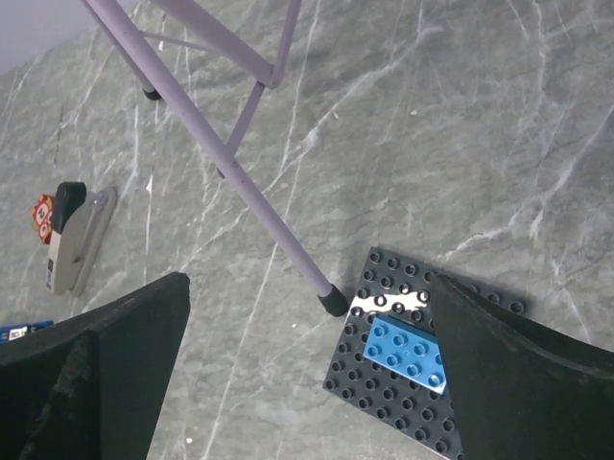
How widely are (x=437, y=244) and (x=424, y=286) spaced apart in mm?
36

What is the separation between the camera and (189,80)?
51.9cm

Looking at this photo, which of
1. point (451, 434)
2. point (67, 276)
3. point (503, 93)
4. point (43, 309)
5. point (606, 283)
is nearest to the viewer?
point (606, 283)

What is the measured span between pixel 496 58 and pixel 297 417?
0.348 meters

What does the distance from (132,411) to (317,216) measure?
0.297 meters

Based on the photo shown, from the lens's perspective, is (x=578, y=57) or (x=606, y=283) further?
(x=578, y=57)

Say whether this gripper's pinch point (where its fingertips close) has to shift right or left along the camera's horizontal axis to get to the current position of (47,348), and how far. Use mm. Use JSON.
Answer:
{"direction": "left", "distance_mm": 49}

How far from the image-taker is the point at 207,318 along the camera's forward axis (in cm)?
44.2

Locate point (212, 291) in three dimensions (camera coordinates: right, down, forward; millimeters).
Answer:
(-99, 65, 445)

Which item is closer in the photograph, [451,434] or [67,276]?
[451,434]

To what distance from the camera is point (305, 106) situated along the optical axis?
1.380 feet

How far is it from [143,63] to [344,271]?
22.4 cm

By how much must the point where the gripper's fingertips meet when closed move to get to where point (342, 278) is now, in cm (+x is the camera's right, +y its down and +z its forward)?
(3.1, 2.5, 22.0)

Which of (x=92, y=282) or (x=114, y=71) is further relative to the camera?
(x=114, y=71)

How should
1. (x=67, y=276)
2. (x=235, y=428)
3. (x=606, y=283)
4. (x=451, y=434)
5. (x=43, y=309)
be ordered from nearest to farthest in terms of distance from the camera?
(x=606, y=283) < (x=451, y=434) < (x=235, y=428) < (x=67, y=276) < (x=43, y=309)

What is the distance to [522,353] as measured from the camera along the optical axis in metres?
0.077

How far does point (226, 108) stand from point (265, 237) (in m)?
0.164

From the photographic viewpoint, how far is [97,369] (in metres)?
0.091

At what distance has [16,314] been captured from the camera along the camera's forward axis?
637 mm

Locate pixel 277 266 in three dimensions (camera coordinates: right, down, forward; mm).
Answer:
(-28, 36, 407)

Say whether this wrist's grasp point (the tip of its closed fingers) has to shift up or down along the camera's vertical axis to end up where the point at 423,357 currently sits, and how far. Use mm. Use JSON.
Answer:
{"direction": "down", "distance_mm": 72}

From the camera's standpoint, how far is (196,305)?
45.4 centimetres

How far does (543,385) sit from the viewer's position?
0.228ft

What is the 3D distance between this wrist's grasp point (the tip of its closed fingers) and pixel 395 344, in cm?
17.5

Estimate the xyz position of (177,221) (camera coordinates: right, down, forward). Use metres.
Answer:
(-0.150, -0.010, 0.489)

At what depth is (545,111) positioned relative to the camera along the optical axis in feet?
1.001

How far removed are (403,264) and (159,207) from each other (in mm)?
315
